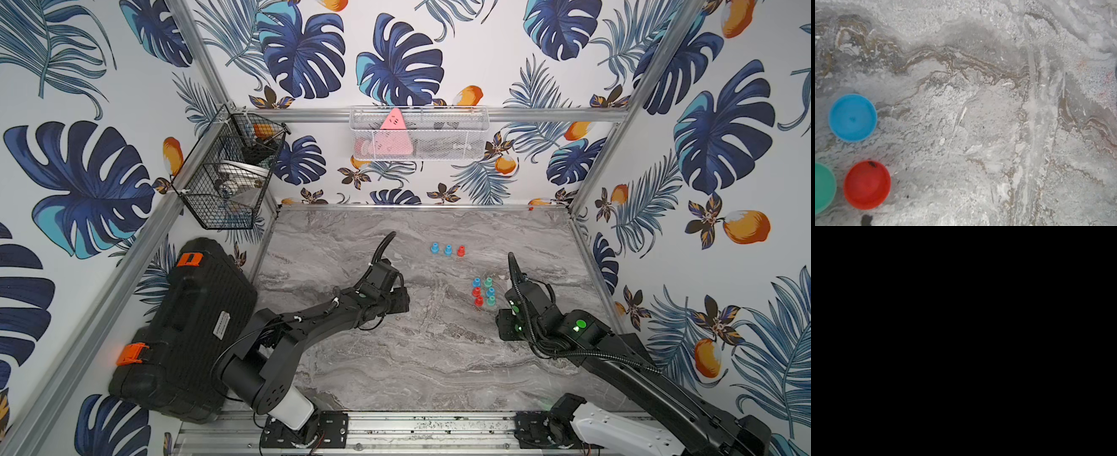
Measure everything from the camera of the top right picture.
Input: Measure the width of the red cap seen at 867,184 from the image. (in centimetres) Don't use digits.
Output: three centimetres
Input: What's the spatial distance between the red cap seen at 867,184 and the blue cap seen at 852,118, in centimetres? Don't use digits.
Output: four centimetres
